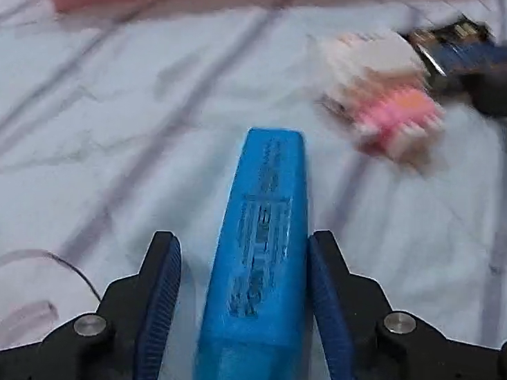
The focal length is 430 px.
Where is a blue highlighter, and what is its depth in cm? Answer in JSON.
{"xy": [248, 348], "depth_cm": 8.9}
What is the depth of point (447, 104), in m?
0.173
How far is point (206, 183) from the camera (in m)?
0.140
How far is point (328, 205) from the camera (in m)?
0.137
